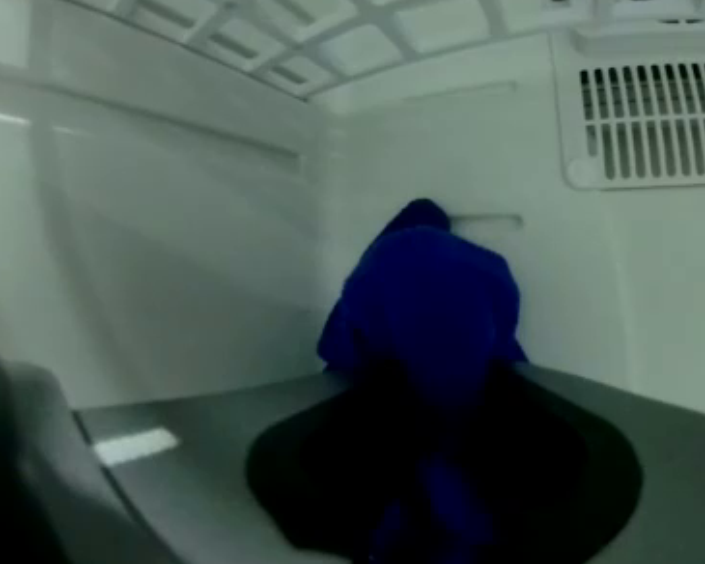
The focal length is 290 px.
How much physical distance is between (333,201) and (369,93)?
0.202 ft

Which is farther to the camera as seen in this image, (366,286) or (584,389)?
(366,286)

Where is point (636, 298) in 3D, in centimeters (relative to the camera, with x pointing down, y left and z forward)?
(1.2, -9.9, 7.4)

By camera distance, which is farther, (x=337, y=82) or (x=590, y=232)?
(x=337, y=82)

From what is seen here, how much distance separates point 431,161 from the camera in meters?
0.119

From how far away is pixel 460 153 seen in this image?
0.362 ft

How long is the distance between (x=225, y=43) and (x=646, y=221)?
0.183 metres

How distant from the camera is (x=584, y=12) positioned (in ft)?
0.151

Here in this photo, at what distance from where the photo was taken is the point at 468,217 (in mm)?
112

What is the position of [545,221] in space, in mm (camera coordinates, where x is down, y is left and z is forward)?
(-21, -72, 92)

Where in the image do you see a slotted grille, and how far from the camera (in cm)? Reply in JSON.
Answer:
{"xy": [678, 124], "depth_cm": 5.1}

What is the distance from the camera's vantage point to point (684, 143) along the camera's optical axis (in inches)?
2.04

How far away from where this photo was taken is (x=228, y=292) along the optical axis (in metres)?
0.128

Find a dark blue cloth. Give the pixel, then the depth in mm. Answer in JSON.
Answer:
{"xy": [422, 306], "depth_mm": 91}

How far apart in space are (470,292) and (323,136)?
0.116 metres

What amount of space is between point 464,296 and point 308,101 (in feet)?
0.419

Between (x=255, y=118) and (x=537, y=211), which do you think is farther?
(x=255, y=118)

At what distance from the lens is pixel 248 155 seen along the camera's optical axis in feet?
0.407

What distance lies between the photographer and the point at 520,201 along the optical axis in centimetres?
9.7
